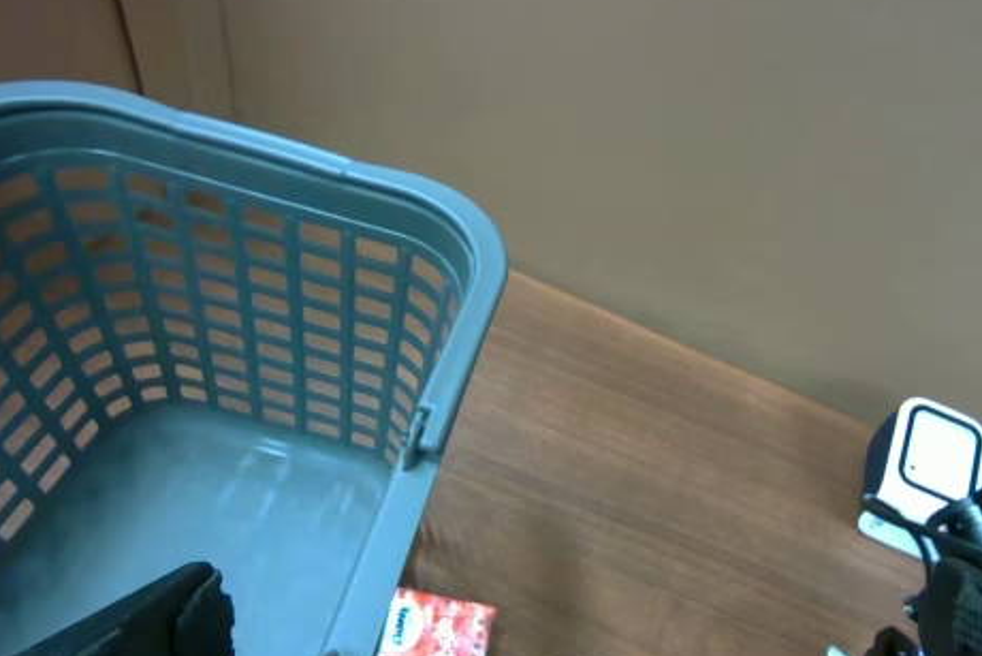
gripper to the red packet at <436, 633>: go left or go right? Left
Along the gripper frame's vertical axis, how far is the red packet at <436, 633> from where the gripper points in centimeters? Down: 30.9 cm
Give the lateral move that would center the gripper on the basket at <199, 295>. (Unit: centimeters) Left: 24.8 cm
Need depth of the red packet at <436, 633> from the camera. (Unit: centimeters) 47.5 cm
Estimate the distance between the camera and the basket at <199, 295>. (Unit: centimeters) 45.1 cm
